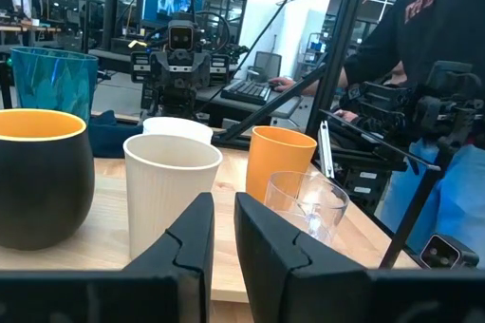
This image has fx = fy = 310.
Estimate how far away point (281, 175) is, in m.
0.316
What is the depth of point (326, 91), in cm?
74.2
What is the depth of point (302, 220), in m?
0.272
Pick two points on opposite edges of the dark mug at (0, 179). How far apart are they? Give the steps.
Actual span ≈ 11.5 cm
Opposite edges: (0, 110), (0, 244)
Span in pixels = 244 − 110 = 134 px
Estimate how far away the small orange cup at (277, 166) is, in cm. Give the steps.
Actual span ≈ 6.8 cm
Opposite edges: (248, 161), (305, 171)
Span in pixels = √((305 − 248)² + (171 − 161)²) = 58 px
Distance = focal length × actual span / span in pixels = 310 × 6.8 / 58 = 36.3 cm
